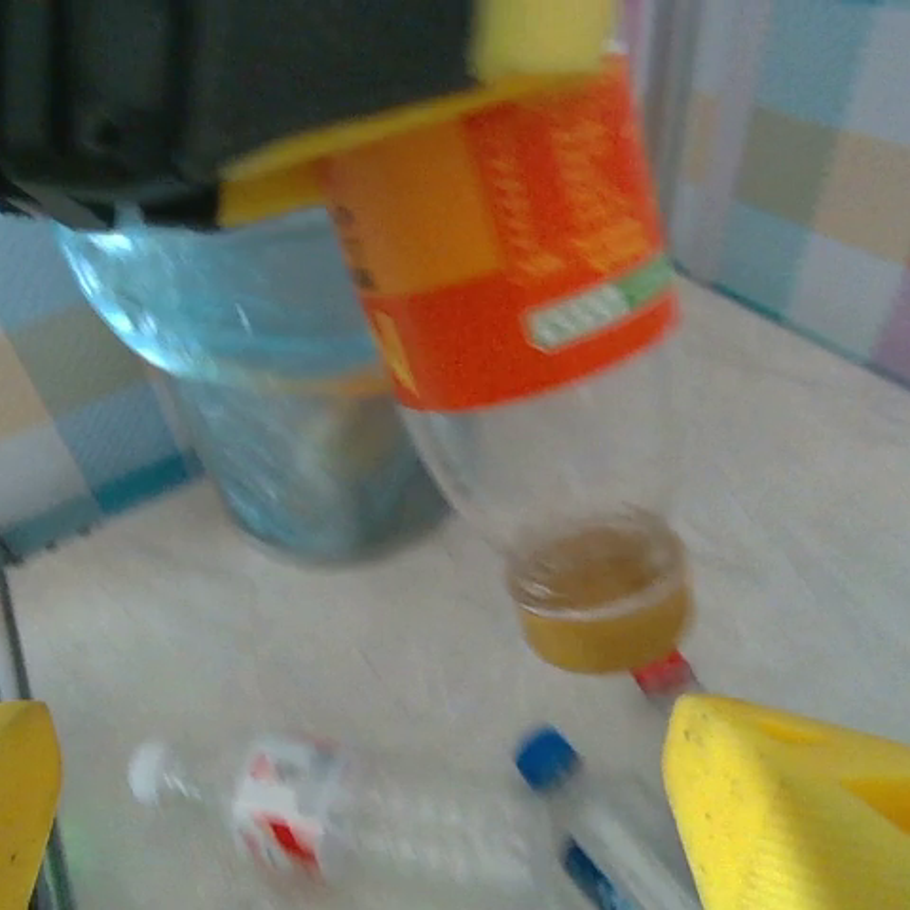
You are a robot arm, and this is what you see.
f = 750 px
Q: How much left-right adjustment before the fingers are lined up with the orange label at column 509, row 247? Reply in plain English.
A: Laterally, the orange label at column 509, row 247 lies away from the gripper tips by 1.0in right.
Q: For the hand to aim right at the red-and-white label at column 289, row 825, up or down according to its camera? Reply in plain English.
A: To be aimed dead at the red-and-white label at column 289, row 825, I should move in my camera view down.
Q: Determine if the red-and-white label at column 289, row 825 is positioned left of the end effector.
A: Yes.
Q: How far must you still advance to be level with the translucent teal-blue bag at column 289, row 463? Reply in plain English.
A: Depth-wise, along the approach, the translucent teal-blue bag at column 289, row 463 lies in front of the fingers by 13.6in.
Q: What's the z-distance of the orange label at column 509, row 247 from the camera? Reply in plain English.
A: The orange label at column 509, row 247 sits 4.7in from the camera.
